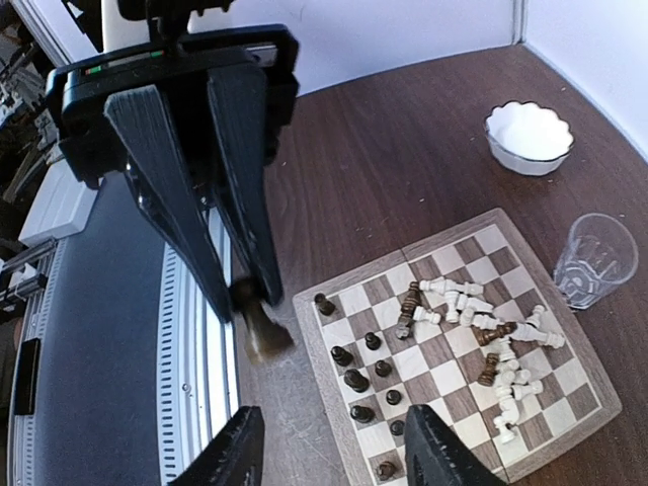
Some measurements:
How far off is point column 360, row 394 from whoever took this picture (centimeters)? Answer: about 32.6 cm
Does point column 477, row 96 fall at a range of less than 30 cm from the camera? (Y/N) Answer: N
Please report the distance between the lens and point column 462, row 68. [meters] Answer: about 0.621 m
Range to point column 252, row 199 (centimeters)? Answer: about 10.1 cm
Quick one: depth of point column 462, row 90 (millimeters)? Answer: about 581 mm
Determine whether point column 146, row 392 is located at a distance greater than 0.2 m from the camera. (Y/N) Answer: Y
